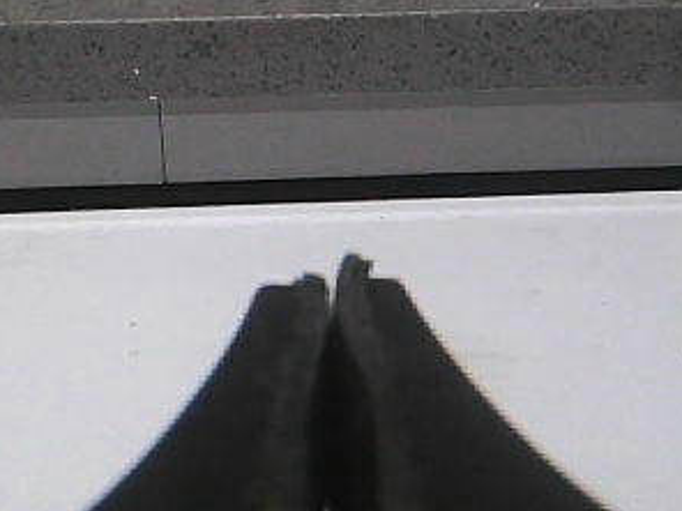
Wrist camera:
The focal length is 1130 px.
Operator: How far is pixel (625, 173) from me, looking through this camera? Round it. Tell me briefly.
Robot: 55 centimeters or so.
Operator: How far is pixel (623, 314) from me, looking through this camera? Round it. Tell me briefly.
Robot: 46 centimeters or so.
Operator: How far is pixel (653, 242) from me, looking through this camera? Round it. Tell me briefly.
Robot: 51 centimeters or so.
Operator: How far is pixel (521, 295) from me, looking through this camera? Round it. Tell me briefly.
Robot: 47 centimeters or so.
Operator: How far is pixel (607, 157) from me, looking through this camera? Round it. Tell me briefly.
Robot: 54 centimeters or so.
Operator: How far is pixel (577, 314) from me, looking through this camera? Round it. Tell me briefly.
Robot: 46 centimeters or so.
